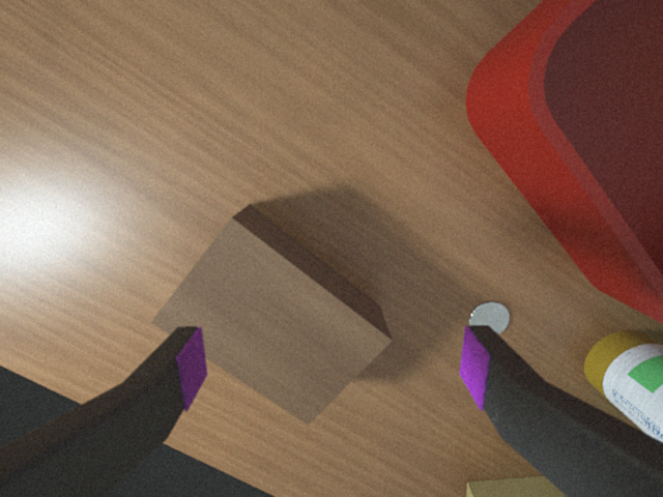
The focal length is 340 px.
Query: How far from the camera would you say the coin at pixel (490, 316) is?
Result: 19.6 cm.
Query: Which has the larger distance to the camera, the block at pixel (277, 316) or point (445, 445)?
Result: Point (445, 445).
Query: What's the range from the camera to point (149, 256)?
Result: 18.5 cm.
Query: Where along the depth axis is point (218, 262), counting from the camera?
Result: 14.8 cm.
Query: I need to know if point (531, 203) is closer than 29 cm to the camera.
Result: Yep.
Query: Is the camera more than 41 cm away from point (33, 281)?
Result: Nope.
